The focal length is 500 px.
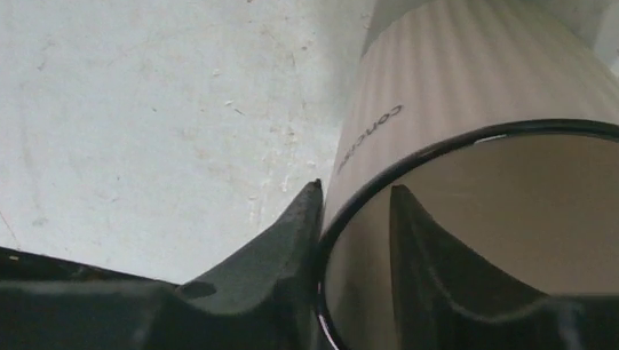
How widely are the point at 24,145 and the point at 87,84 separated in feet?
0.162

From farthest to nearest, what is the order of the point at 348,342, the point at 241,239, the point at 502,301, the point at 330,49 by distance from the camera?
the point at 241,239 → the point at 330,49 → the point at 348,342 → the point at 502,301

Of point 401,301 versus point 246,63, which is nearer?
point 401,301

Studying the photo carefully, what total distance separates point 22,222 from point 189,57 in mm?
135

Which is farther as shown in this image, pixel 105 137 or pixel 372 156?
pixel 105 137

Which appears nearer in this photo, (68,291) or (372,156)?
(68,291)

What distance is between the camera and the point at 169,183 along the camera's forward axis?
0.229m

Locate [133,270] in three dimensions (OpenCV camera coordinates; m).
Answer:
(-0.090, 0.049, 0.268)

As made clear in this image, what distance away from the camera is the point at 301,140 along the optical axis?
0.669ft

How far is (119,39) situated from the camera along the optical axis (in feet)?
0.622

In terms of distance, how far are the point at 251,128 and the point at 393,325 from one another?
105 millimetres

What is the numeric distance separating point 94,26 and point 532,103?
0.536 feet

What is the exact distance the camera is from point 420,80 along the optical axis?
0.111m

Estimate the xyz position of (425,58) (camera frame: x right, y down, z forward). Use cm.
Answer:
(2.9, -2.9, 12.1)

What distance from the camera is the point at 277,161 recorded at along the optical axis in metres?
0.213

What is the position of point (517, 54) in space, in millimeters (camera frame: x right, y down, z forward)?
(48, -28, 108)

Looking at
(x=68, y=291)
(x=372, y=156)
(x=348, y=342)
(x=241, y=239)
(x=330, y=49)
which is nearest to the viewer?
(x=68, y=291)

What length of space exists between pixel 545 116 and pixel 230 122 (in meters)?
0.143

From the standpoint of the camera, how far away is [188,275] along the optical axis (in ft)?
0.867

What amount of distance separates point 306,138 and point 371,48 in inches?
2.01

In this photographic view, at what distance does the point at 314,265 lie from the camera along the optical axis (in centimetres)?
10.9

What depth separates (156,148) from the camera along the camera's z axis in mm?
218

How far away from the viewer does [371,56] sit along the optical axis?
16.1 cm
